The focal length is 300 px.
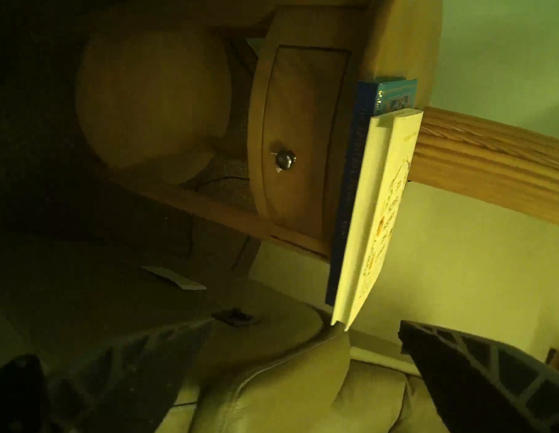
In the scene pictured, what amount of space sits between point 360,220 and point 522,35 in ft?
2.126

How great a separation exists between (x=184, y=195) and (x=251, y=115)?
0.256m

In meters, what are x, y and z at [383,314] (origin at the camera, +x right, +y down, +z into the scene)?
(0.421, 0.394, 1.146)

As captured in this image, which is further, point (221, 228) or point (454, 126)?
point (221, 228)

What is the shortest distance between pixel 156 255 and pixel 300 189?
22.21 inches

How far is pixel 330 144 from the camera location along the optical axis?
0.912 feet

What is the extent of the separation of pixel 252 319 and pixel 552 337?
1174mm

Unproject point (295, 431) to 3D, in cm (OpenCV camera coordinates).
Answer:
(1.7, 27.7, 34.6)

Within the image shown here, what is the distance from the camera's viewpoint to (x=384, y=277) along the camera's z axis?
1183mm

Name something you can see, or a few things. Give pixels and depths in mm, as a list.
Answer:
- books (368, 213): 219 mm
- drawer knob (283, 160): 298 mm

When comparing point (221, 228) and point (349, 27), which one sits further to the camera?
point (221, 228)

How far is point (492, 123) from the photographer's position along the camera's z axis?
387 mm

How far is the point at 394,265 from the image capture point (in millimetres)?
1182

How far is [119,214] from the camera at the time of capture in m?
0.764

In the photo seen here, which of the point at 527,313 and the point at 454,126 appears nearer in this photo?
the point at 454,126

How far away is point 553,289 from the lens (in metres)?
0.928

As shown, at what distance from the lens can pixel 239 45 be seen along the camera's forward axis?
91.9cm

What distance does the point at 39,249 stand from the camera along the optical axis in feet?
1.634
